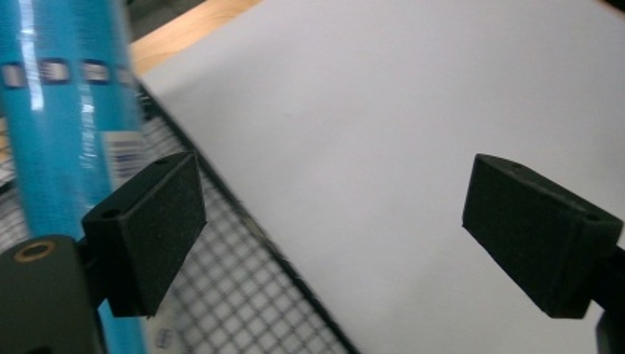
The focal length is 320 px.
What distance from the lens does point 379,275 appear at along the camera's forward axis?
0.830 ft

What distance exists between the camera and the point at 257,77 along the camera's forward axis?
31.3 centimetres

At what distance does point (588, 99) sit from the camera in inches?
12.29

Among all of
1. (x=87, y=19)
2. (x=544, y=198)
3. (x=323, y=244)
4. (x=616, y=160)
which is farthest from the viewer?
(x=616, y=160)

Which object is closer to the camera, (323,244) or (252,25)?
(323,244)

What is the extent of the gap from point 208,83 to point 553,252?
30.2 cm

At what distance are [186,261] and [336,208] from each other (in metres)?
0.13

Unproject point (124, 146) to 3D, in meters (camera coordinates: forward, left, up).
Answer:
(0.162, 0.095, 0.015)

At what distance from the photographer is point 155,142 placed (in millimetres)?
282

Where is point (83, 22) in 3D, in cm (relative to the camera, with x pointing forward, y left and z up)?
(14.9, 10.7, 7.2)

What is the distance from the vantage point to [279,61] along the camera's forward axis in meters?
0.32

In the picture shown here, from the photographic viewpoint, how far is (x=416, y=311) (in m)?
0.24

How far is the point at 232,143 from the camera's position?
0.29 m

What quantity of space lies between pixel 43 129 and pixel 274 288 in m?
0.17

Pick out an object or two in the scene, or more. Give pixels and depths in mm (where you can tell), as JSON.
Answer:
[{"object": "basket mesh", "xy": [243, 295]}, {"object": "tube", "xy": [65, 111], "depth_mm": 146}]

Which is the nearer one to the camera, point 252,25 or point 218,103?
point 218,103

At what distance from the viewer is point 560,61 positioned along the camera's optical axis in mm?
328

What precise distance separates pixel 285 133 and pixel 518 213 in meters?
0.23
